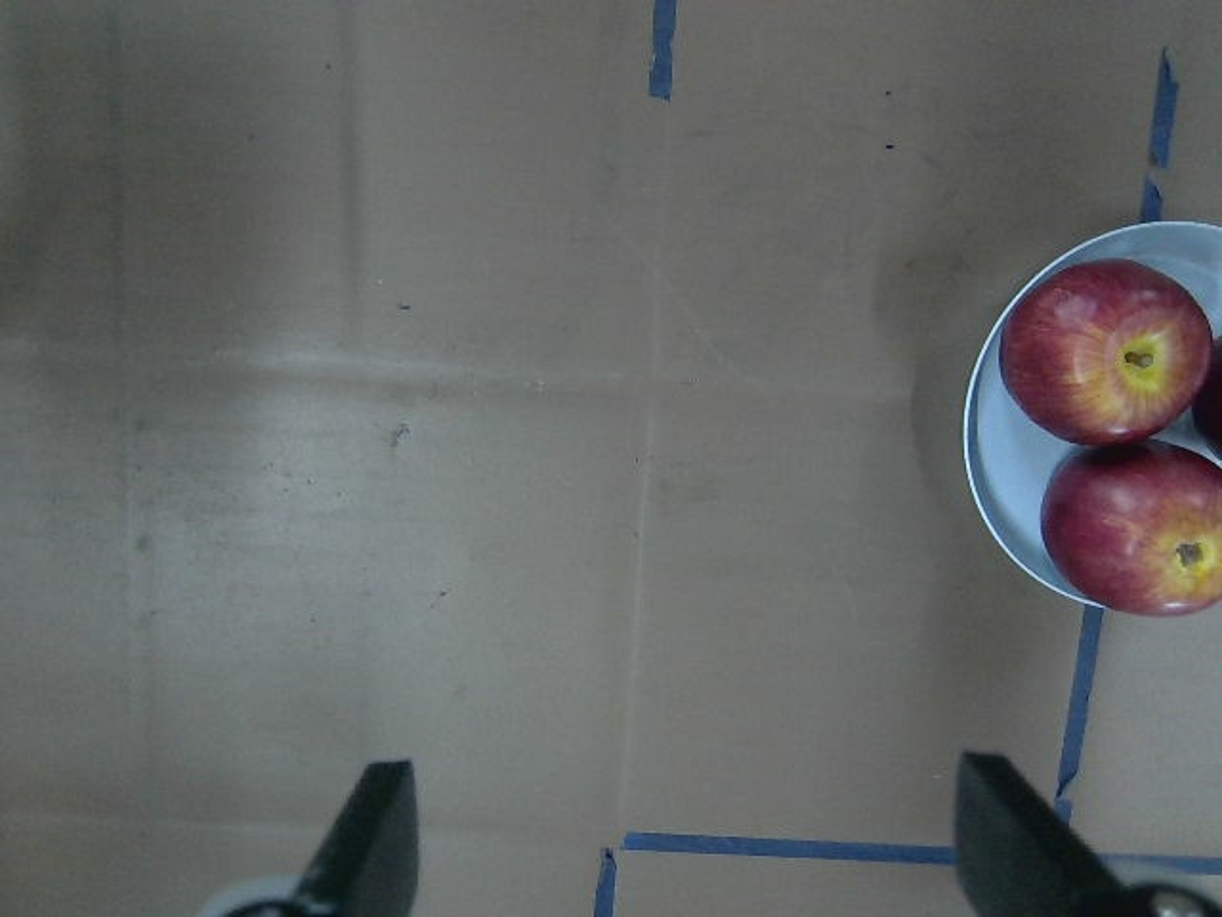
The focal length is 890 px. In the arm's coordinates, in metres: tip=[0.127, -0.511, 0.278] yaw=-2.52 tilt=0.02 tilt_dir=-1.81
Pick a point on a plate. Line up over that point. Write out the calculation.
Plate: pixel (1012, 457)
Spot straight below the gripper: (634, 529)
Gap right in the picture ~ 0.180 m
Gap up in the picture ~ 0.033 m
Picture right, in the arm's axes = (cos(yaw), sin(yaw)) = (cos(-2.52), sin(-2.52)) = (-0.813, -0.582)
Picture up, in the arm's axes = (-sin(yaw), cos(yaw)) = (0.582, -0.813)
Move = gap right * picture right + gap up * picture up = 0.180 * (-0.813, -0.582) + 0.033 * (0.582, -0.813) = (-0.127, -0.132) m
Goal = tip + move = (0.127, -0.511) + (-0.127, -0.132) = (0.000, -0.643) m
Distance to move = sqrt((-0.127)**2 + (-0.132)**2) = 0.183 m
Already lined up (within 0.02 m)? 0.183 >= 0.02, so no
